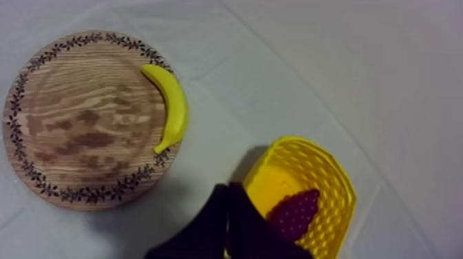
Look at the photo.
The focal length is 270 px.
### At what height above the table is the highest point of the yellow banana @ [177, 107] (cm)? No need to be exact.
It reaches 4 cm.

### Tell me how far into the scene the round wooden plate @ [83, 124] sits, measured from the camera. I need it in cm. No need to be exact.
Close to 36 cm.

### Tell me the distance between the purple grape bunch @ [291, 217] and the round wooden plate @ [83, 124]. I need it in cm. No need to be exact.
Close to 35 cm.

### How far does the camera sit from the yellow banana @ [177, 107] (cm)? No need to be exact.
It's roughly 39 cm from the lens.

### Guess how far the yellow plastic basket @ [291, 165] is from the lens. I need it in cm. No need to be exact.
Close to 45 cm.

